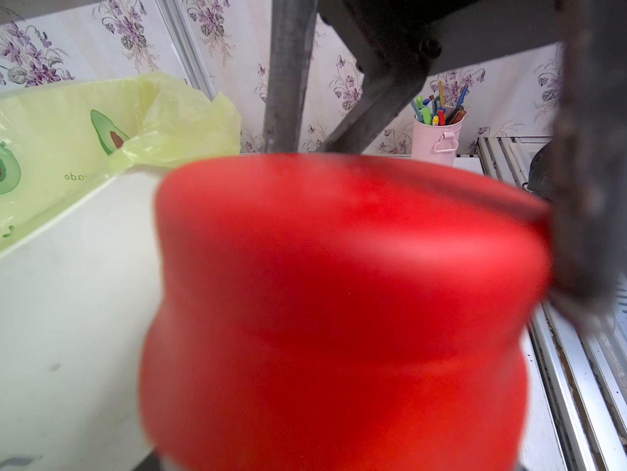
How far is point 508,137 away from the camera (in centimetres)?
62.2

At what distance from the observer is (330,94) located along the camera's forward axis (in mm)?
680

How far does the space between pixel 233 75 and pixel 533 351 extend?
0.83 meters

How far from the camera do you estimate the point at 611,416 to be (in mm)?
257

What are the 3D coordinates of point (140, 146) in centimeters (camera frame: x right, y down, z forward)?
(-7.1, -3.4, 11.4)

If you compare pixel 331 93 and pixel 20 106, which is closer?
pixel 20 106

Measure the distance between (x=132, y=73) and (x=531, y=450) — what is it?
2.879ft

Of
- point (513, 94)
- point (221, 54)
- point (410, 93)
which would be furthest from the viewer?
point (221, 54)

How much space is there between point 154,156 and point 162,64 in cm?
70.8

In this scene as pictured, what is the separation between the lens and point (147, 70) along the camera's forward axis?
24.71 inches

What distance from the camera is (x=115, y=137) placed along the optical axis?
247mm

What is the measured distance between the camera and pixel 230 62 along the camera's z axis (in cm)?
70.0

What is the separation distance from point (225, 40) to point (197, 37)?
0.07m

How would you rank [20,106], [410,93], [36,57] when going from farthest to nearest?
1. [36,57]
2. [20,106]
3. [410,93]

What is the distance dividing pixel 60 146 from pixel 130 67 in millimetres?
464

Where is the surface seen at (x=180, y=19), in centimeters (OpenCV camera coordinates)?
(-31.7, -48.5, 65.1)

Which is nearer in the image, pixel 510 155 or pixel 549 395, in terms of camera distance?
pixel 549 395

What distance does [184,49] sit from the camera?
0.69m

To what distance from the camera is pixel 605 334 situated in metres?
0.30

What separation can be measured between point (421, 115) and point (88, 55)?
640mm

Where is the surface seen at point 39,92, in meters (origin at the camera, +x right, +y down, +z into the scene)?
(-0.228, -0.112, 0.235)

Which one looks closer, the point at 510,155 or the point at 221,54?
the point at 510,155

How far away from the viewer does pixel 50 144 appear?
0.818ft
